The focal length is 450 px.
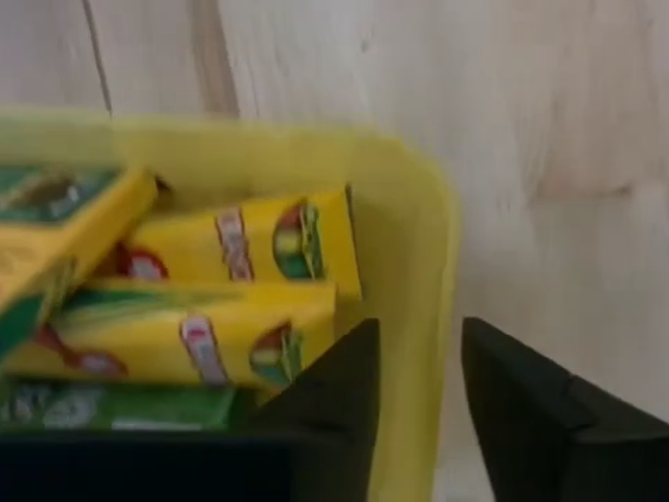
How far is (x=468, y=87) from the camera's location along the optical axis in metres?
0.141

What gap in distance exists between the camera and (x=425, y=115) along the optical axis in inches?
5.64

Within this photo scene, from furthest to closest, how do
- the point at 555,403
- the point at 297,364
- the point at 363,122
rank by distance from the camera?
the point at 363,122 > the point at 297,364 > the point at 555,403

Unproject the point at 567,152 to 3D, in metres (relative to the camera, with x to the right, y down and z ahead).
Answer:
(0.074, -0.031, 0.136)

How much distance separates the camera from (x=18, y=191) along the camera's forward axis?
0.453 feet

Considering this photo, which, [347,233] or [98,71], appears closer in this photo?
[347,233]

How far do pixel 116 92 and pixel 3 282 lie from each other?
3.01 inches

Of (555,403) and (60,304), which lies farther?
(60,304)

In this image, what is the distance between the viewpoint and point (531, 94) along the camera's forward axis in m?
0.138

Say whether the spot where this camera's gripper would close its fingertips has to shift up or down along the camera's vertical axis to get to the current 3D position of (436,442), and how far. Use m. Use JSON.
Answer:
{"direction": "down", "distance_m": 0.043}

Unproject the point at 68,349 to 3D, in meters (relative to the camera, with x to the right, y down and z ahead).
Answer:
(-0.071, 0.026, 0.128)

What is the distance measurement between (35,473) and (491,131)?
138mm

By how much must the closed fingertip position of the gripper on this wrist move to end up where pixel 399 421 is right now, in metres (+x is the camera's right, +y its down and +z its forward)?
(0.000, 0.036, 0.039)

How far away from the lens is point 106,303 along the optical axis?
0.423ft

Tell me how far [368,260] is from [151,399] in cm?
7.4

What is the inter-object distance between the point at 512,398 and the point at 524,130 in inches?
3.77

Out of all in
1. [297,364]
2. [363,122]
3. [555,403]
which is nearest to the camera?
[555,403]

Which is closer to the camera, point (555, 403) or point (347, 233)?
point (555, 403)

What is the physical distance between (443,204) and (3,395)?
13.9cm

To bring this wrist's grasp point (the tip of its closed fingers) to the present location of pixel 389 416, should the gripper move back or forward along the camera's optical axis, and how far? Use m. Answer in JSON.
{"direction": "forward", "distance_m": 0.040}

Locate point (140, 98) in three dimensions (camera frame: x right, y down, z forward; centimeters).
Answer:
(-6.4, -5.1, 15.8)

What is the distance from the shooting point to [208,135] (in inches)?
5.70

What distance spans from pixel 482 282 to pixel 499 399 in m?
0.068

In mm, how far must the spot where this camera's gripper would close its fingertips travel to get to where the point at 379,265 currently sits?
40

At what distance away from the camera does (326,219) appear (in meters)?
0.125

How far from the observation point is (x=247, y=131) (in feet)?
0.475

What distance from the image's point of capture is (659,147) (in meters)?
0.132
